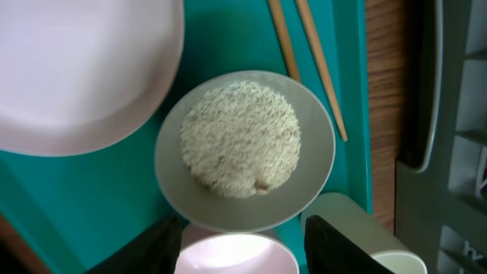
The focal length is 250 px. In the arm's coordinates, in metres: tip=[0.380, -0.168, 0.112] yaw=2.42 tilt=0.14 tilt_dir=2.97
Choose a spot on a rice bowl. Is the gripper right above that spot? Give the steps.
Rice bowl: at (171, 175)
Spot straight below the gripper: (227, 131)
Offset right in the picture ~ -0.041 m
Offset up in the picture ~ -0.023 m
Picture right, in the arm's axes = (cos(yaw), sin(yaw)) = (cos(2.42), sin(2.42)) = (-0.751, 0.661)
Picture up, in the arm's axes = (-sin(yaw), cos(yaw)) = (-0.661, -0.751)
Move = offset right * picture right + offset up * picture up = -0.041 * (-0.751, 0.661) + (-0.023) * (-0.661, -0.751) = (0.046, -0.010) m
New position = tip + move = (0.380, -0.168) + (0.046, -0.010) = (0.426, -0.178) m
Length of the move = sqrt(0.046**2 + (-0.010)**2) = 0.047 m
Lined up (within 0.02 m)? 0.047 >= 0.02, so no
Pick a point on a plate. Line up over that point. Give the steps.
Plate: at (76, 68)
Spot straight below the gripper: (227, 131)
Offset right in the picture ~ -0.103 m
Offset up in the picture ~ 0.048 m
Picture right, in the arm's axes = (cos(yaw), sin(yaw)) = (cos(2.42), sin(2.42)) = (-0.751, 0.661)
Picture up, in the arm's axes = (-sin(yaw), cos(yaw)) = (-0.661, -0.751)
Move = offset right * picture right + offset up * picture up = -0.103 * (-0.751, 0.661) + 0.048 * (-0.661, -0.751) = (0.046, -0.104) m
New position = tip + move = (0.380, -0.168) + (0.046, -0.104) = (0.426, -0.272) m
Length of the move = sqrt(0.046**2 + (-0.104)**2) = 0.114 m
Lined up before moving (within 0.02 m)? 0.114 >= 0.02, so no
